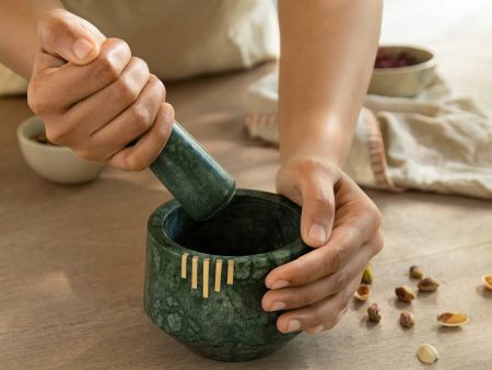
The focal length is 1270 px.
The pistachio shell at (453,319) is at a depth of 97.9 centimetres.
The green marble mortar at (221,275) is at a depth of 86.5 centimetres.
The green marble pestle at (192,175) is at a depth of 90.8 centimetres.
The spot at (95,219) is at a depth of 114.9 centimetres.
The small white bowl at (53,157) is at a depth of 118.3 centimetres.
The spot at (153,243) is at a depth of 89.5 centimetres.
